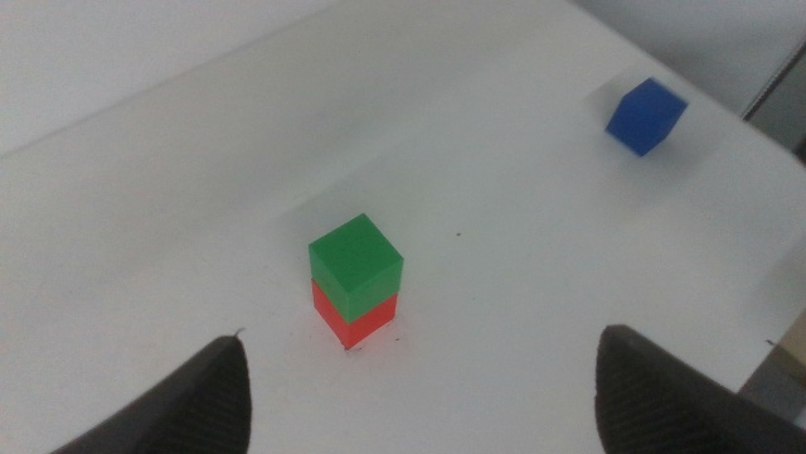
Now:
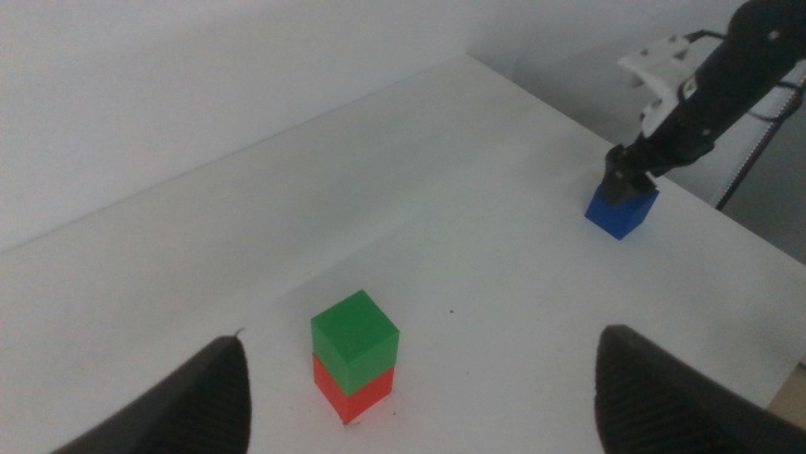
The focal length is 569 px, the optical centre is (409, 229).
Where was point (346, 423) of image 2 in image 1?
[348, 348]
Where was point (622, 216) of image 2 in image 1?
[646, 129]
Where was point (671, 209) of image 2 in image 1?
[699, 123]
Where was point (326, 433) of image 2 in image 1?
[327, 359]
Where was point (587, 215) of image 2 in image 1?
[607, 129]
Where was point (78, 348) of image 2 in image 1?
[67, 270]
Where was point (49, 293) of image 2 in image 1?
[33, 211]
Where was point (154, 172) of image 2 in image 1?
[137, 79]
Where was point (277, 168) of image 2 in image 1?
[271, 75]
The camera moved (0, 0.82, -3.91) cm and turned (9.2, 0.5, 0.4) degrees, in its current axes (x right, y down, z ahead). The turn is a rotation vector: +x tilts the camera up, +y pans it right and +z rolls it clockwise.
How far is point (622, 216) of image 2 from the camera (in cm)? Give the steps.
Match in image 1: (646, 129)
Lens distortion: small
Corrected for the turn = (646, 129) rotated by (-9.2, -0.5, -0.4) degrees = (636, 220)
Parallax in x = 636 - 622 = 14 px
Pixels from centre = 636 - 409 = 227 px
Depth = (focal length * move right - pixels from centre * move ahead) / parallax = (569 * 0 - 227 * (-3.91)) / 14 = (0 - (-887.57)) / 14 = 887.57 / 14 = 63.4 cm
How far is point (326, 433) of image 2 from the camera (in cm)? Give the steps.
Match in image 1: (327, 359)
Lens distortion: small
Corrected for the turn = (327, 359) rotated by (-9.2, -0.5, -0.4) degrees = (319, 461)
Parallax in y = 461 - 433 = 28 px
Pixels from centre = 461 - 229 = 232 px
Depth = (focal length * move down - pixels from centre * move ahead) / parallax = (569 * 0.82 - 232 * (-3.91)) / 28 = (466.58 - (-907.12)) / 28 = 1373.7 / 28 = 49.1 cm
